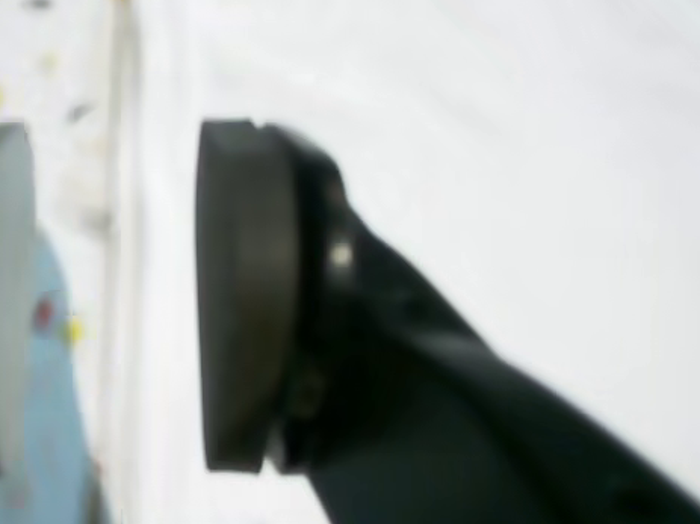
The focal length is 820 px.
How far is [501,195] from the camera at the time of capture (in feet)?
0.804

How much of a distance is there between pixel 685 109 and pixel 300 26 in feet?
0.383

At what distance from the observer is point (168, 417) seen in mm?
194

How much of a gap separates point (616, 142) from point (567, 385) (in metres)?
0.077

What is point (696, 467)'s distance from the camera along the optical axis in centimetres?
23.1

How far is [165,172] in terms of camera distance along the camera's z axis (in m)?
0.216

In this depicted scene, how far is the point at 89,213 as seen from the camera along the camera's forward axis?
0.674ft

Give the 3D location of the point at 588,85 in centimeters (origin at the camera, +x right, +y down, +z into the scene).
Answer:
(6.8, -5.3, 26.8)

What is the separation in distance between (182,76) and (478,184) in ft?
0.289

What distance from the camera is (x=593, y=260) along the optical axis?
0.807 ft

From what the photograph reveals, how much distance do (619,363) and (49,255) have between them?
0.149 m

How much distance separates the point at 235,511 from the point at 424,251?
0.280ft

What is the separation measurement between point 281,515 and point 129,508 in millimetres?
35

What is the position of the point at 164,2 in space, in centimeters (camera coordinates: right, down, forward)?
(-5.4, -7.7, 23.6)

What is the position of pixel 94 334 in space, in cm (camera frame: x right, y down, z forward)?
(-6.2, 1.8, 19.5)

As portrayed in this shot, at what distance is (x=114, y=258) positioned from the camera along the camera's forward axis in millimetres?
203

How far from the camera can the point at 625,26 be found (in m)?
0.280

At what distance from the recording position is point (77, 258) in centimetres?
20.0
